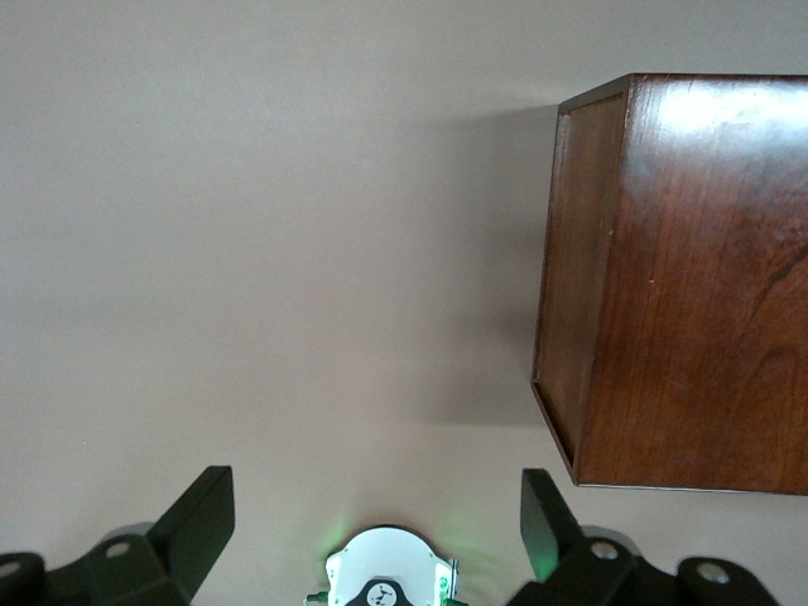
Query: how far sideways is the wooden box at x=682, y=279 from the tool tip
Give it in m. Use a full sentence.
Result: Laterally, the wooden box lies away from the gripper tips by 0.227 m right.
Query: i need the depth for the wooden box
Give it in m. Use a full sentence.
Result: The depth of the wooden box is 0.385 m.
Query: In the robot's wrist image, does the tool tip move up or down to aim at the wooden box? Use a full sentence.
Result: In the camera picture, the vertical way to aim at the wooden box is up.
